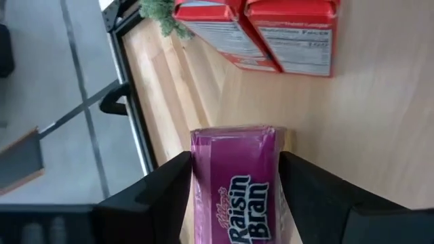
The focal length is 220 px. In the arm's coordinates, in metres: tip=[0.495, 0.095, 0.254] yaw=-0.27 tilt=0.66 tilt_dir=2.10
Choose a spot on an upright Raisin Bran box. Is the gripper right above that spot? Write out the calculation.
Upright Raisin Bran box: pixel (237, 186)
Spot straight below the gripper: (238, 162)
Gap right in the picture ≈ 0.007 m
Gap up in the picture ≈ -0.010 m
Picture right, in the arm's axes = (cos(yaw), sin(yaw)) = (cos(-0.27), sin(-0.27)) = (0.964, -0.267)
Picture up, in the arm's axes = (-sin(yaw), cos(yaw)) = (0.267, 0.964)
Move = gap right × picture right + gap up × picture up = 0.007 × (0.964, -0.267) + (-0.010) × (0.267, 0.964) = (0.004, -0.012) m
Goal = tip + move = (0.495, 0.095) + (0.004, -0.012) = (0.499, 0.083) m
Length of the move = √(0.004² + (-0.012)²) = 0.013 m
Lined up (within 0.02 m)? 0.013 < 0.02, so yes
